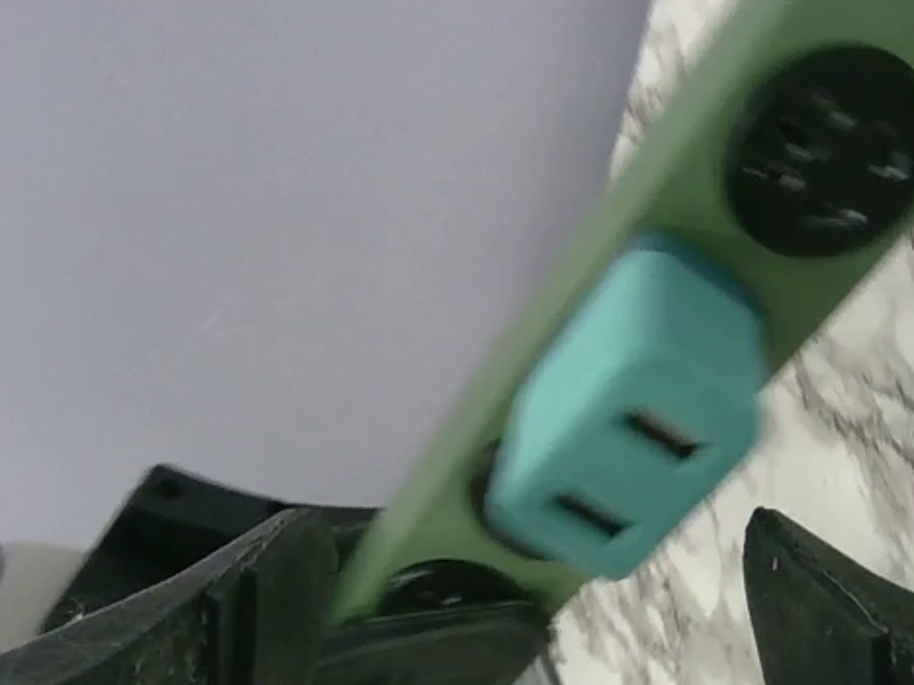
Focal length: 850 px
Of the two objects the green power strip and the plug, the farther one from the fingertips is the green power strip.
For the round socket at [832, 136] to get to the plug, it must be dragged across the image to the left.
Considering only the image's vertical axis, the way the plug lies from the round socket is down.
